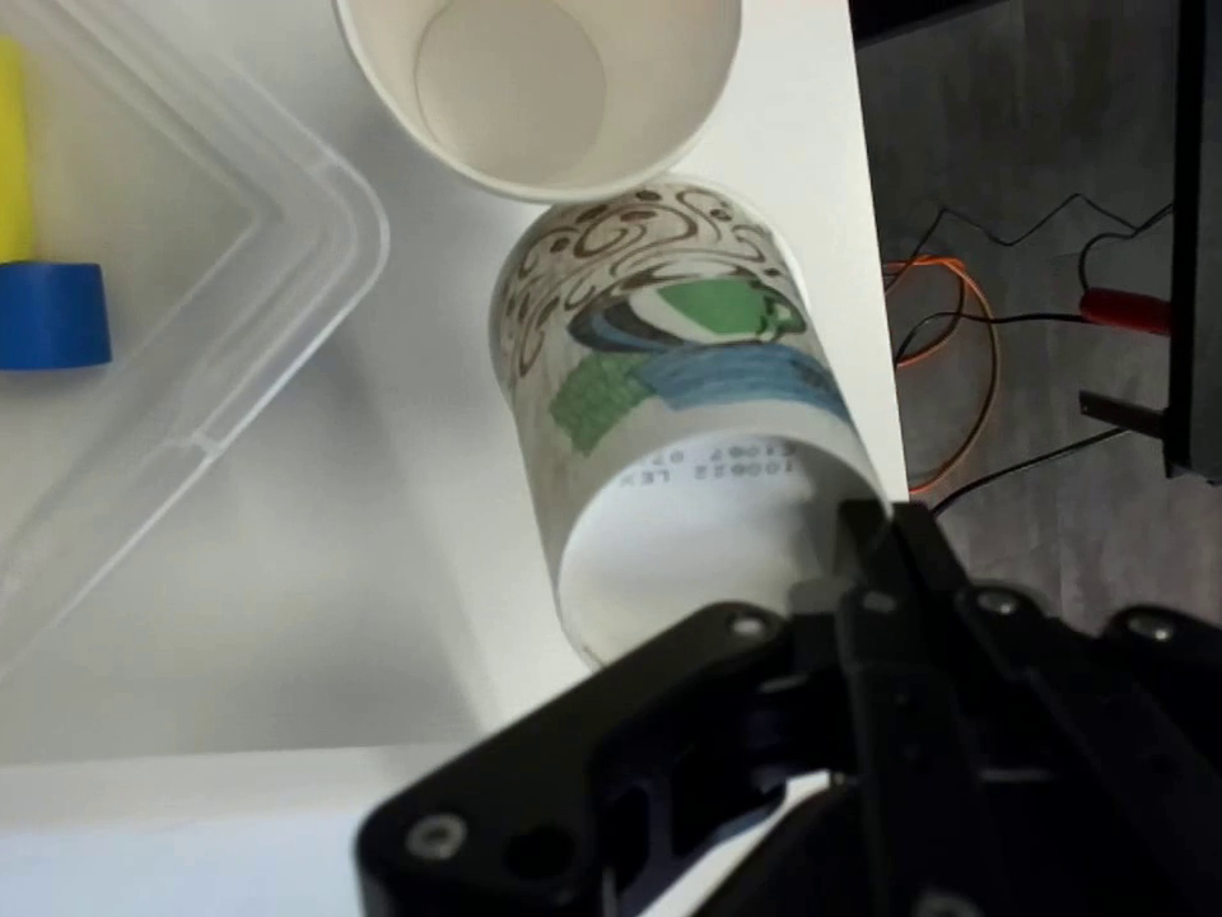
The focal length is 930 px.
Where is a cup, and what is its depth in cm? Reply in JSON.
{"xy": [695, 460], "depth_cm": 16.3}
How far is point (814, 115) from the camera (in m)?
0.341
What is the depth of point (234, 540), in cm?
31.8
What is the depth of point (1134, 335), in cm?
136.6
